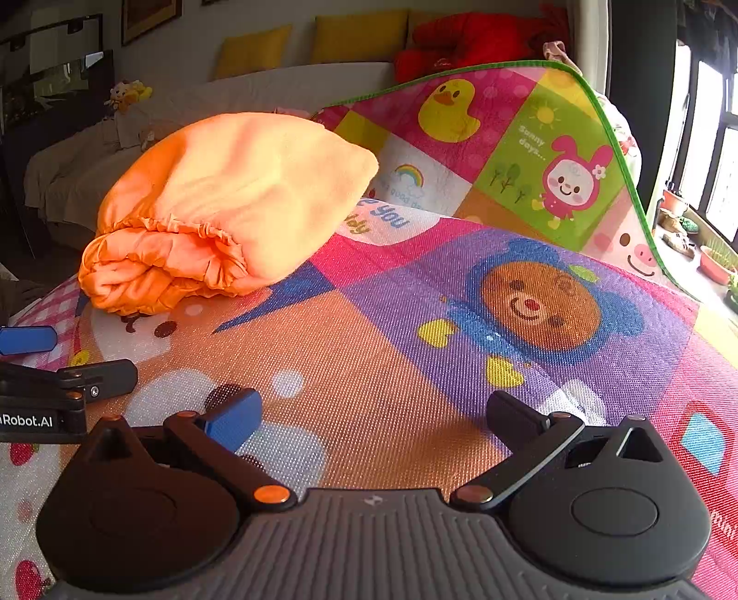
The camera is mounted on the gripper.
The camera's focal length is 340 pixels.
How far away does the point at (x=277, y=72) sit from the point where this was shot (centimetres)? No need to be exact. approx. 108cm
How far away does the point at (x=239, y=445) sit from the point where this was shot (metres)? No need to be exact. approx. 0.11m
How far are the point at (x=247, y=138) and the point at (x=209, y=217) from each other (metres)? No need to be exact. approx. 0.09m
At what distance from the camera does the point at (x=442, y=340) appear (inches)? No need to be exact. approx. 7in
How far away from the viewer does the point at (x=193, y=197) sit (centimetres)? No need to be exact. approx. 18cm
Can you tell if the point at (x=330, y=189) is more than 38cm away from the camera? no
